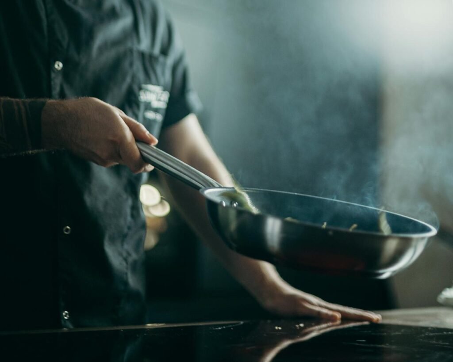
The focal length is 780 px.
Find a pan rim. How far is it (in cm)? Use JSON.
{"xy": [355, 232], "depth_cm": 85.4}
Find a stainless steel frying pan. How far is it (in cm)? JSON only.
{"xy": [312, 228], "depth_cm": 86.3}
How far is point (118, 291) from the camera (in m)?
1.257
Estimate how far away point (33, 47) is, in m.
1.206
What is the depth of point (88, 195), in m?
1.240
